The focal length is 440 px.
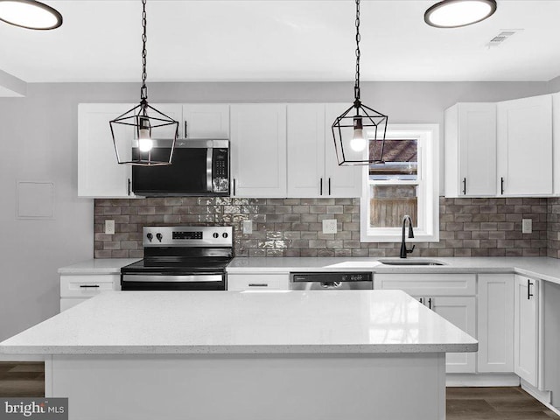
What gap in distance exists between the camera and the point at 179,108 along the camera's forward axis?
11.5 ft

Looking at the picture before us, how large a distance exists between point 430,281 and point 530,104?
1537 millimetres

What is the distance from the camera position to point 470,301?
126 inches

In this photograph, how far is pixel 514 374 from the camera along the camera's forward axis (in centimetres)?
329

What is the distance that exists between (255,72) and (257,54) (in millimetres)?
392

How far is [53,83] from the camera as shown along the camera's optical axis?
3801mm

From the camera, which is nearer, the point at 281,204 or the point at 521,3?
the point at 521,3

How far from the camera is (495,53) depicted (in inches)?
123

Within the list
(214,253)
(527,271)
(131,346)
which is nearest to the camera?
(131,346)

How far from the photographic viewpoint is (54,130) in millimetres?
3811

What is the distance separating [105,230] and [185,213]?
2.32ft

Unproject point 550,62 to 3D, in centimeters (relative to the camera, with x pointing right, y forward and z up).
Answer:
(204, 331, 111)

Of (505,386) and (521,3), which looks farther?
(505,386)

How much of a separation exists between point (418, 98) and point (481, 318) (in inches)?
74.2

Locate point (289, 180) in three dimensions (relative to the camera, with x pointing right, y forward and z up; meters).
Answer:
(0.07, 3.51, 0.23)

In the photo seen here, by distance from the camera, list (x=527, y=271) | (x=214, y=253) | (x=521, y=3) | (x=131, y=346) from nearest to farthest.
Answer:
(x=131, y=346)
(x=521, y=3)
(x=527, y=271)
(x=214, y=253)

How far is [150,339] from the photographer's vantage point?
56.9 inches

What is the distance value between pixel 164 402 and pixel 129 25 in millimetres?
2186

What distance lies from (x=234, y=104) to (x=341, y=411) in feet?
8.45

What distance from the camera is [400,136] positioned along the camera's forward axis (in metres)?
3.90

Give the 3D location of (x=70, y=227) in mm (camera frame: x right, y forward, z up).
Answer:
(-1817, 3811, -148)

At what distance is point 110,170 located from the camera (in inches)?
137
